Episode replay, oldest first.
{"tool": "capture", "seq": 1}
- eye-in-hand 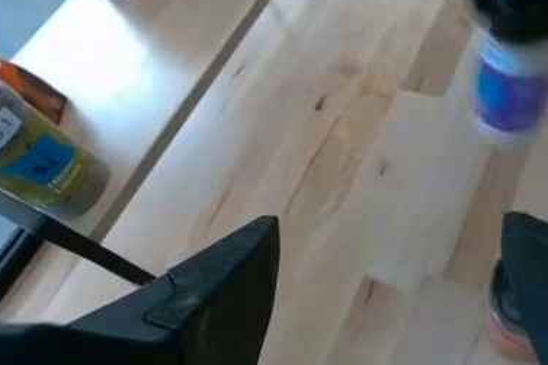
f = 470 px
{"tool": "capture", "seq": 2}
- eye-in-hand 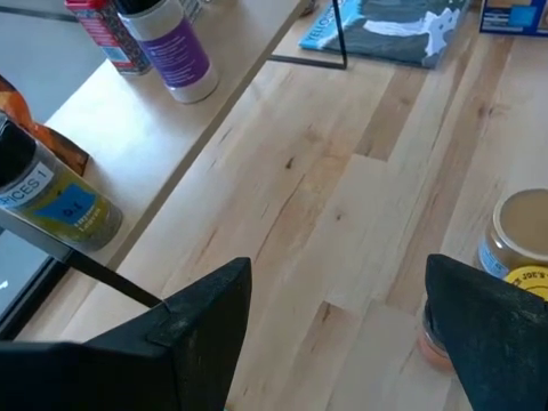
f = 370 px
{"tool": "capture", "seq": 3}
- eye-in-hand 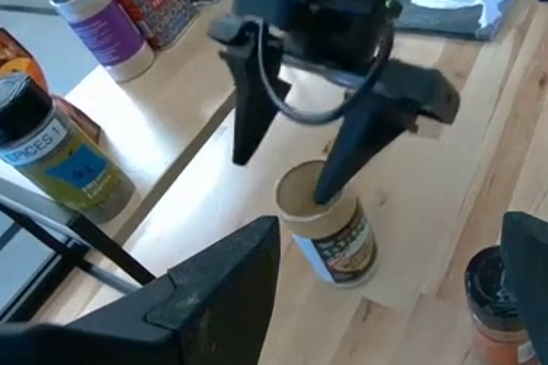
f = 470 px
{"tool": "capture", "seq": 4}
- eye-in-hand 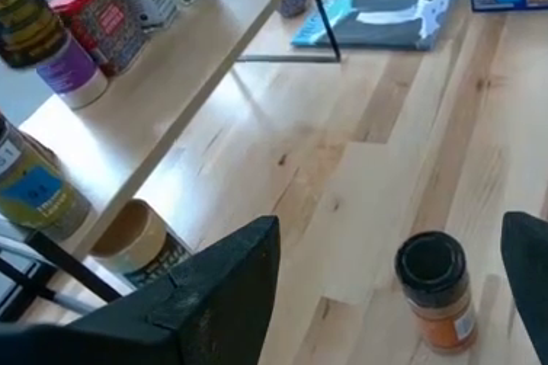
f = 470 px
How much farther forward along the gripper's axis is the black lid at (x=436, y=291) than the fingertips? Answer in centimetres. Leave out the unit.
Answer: 14.2
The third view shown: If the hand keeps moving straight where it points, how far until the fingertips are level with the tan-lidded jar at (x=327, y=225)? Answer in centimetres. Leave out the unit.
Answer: 20.0
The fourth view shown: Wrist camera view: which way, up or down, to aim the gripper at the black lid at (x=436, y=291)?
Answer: down
